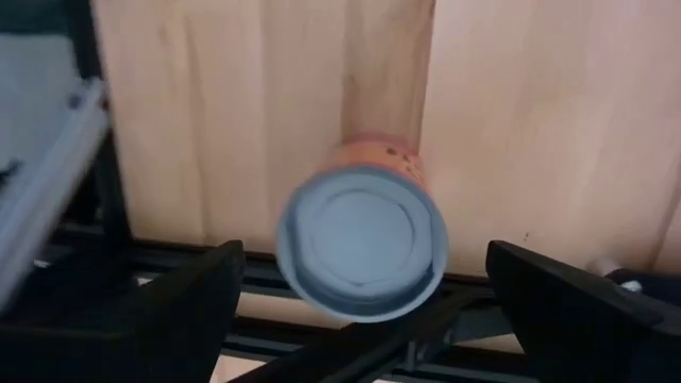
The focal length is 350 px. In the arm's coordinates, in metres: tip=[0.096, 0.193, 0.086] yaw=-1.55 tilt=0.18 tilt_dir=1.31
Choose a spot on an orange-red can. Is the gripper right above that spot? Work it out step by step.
Orange-red can: at (363, 236)
Going straight down, the gripper lands at: (375, 233)
Offset right in the image: about -0.004 m
Offset up in the image: about -0.002 m
Image right, in the arm's axes = (cos(yaw), sin(yaw)) = (cos(-1.55), sin(-1.55)) = (0.021, -1.000)
Image up, in the arm's axes = (-sin(yaw), cos(yaw)) = (1.000, 0.021)
Move = offset right * image right + offset up * image up = -0.004 * (0.021, -1.000) + (-0.002) * (1.000, 0.021) = (-0.002, 0.004) m
Goal = tip + move = (0.096, 0.193) + (-0.002, 0.004) = (0.094, 0.197) m
Length of the move = sqrt((-0.002)^2 + 0.004^2) = 0.004 m
Lined up (within 0.02 m)? 0.004 < 0.02, so yes
